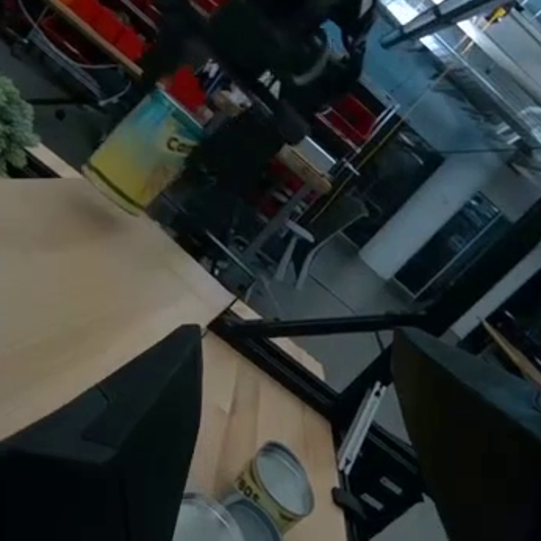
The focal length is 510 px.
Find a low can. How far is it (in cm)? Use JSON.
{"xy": [272, 480], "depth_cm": 51.2}
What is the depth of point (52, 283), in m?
0.340
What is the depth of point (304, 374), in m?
0.874
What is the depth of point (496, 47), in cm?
386.7
